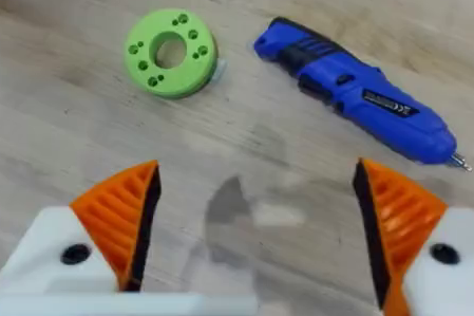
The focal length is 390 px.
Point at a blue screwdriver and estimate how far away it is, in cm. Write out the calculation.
Location: (360, 90)
Opposite edges: (265, 30), (465, 161)
Size in pixels = sqrt((465 - 265)**2 + (161 - 30)**2) = 239 px
True size ~ 22.8 cm
Depth = focal length * true size / size in pixels = 390 * 22.8 / 239 = 37.2 cm
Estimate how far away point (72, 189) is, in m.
0.391
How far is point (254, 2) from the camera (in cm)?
40.0
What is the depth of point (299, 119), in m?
0.385
